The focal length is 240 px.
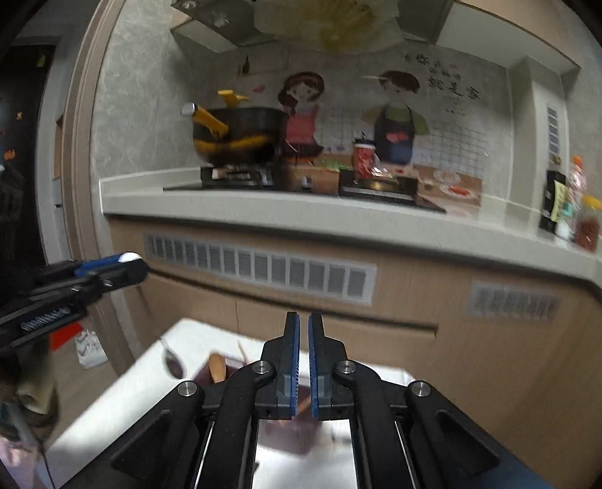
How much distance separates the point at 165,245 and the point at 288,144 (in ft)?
2.138

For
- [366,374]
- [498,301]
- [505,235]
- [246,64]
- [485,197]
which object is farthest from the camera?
[246,64]

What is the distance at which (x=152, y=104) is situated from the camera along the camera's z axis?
664mm

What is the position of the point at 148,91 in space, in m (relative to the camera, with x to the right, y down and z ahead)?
(-0.558, -0.569, 0.622)

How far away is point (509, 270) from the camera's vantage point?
33.3 cm

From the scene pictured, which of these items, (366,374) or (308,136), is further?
(308,136)

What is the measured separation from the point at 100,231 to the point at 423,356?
961 millimetres

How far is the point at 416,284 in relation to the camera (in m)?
0.399

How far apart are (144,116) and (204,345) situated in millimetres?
796

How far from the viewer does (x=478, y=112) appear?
2.207ft

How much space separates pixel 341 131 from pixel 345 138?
0.104 ft

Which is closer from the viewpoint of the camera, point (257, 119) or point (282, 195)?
point (282, 195)

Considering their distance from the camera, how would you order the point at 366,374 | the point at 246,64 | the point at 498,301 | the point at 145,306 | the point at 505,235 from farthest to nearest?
the point at 246,64 → the point at 145,306 → the point at 498,301 → the point at 505,235 → the point at 366,374

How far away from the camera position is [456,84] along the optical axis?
666 millimetres

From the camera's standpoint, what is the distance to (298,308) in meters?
0.491

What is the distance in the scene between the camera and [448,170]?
794 millimetres

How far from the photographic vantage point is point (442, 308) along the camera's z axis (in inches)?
15.52

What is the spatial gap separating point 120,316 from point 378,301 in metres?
0.849

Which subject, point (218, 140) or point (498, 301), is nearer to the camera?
point (498, 301)

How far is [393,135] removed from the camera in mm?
823

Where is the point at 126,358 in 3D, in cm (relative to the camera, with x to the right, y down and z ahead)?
(-67.9, 42.9, 67.4)

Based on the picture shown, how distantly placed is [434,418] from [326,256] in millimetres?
385

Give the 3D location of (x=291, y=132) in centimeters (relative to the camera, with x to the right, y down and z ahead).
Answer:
(-4.0, -46.9, 93.2)
